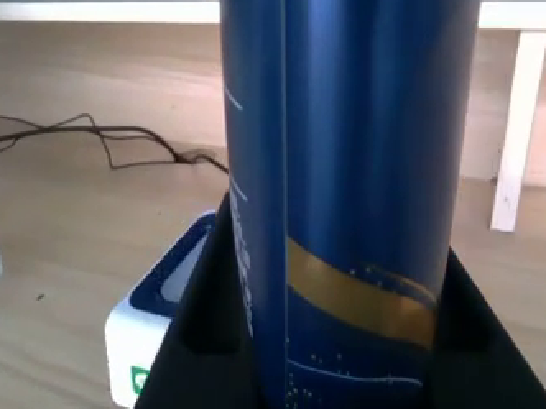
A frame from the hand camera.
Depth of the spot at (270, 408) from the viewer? Roughly 72 mm from the viewpoint.
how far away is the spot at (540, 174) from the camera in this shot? It's about 515 mm away.
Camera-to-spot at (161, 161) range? Roughly 623 mm.
